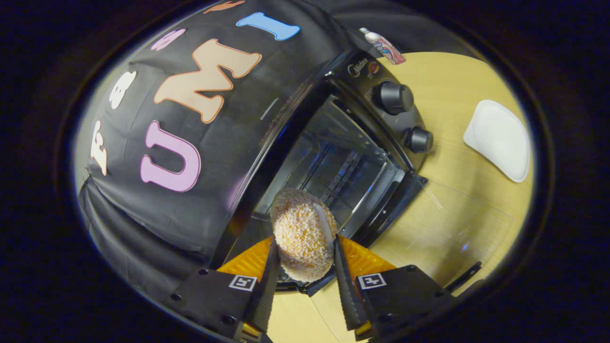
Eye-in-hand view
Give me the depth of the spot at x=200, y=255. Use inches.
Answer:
Maybe 23.2 in.
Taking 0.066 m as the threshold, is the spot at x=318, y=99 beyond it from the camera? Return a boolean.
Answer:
true
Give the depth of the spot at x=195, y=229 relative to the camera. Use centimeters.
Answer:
It's roughly 57.0 cm from the lens.
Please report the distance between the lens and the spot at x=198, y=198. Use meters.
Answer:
Roughly 0.535 m from the viewpoint.
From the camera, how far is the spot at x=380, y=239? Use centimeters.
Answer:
Close to 18.0 cm.
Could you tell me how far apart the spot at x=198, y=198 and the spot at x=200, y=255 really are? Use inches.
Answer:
Approximately 16.6 in.
